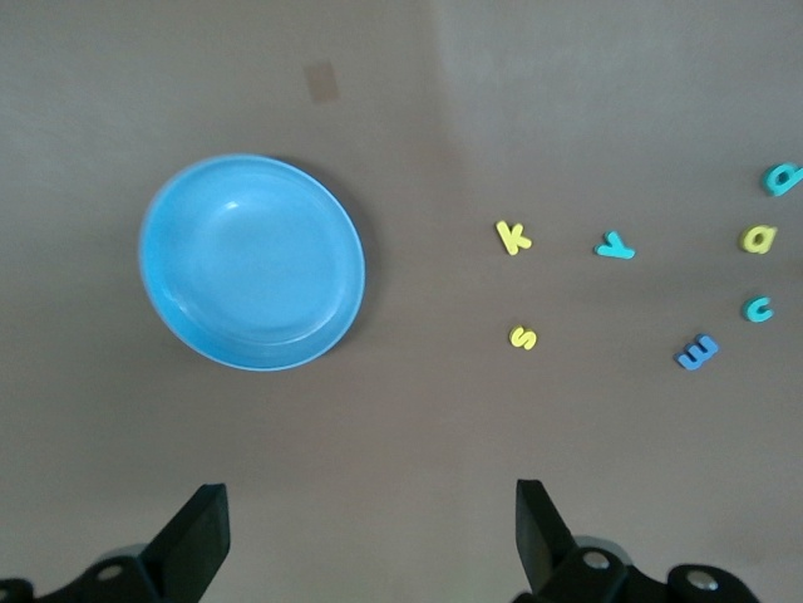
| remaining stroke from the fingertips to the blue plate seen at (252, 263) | 0.292 m |
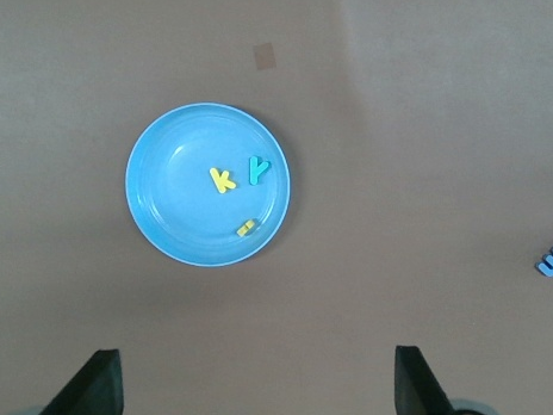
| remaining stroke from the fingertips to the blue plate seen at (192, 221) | 0.410 m |
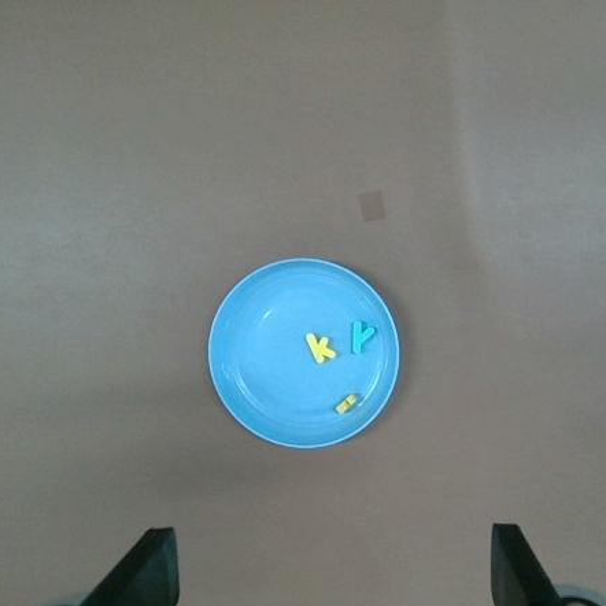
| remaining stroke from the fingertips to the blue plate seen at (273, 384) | 0.405 m |
